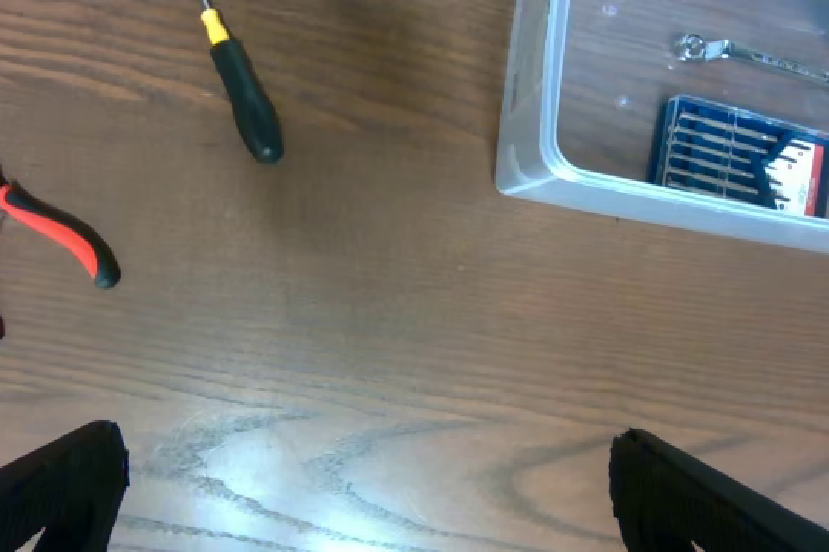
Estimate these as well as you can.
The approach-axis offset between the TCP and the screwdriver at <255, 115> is 24 centimetres.
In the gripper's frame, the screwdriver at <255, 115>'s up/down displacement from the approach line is 3 centimetres up.
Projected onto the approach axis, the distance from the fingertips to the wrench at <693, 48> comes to 32 centimetres.
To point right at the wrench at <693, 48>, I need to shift 23 centimetres right and 6 centimetres up.
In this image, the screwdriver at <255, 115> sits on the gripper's left.
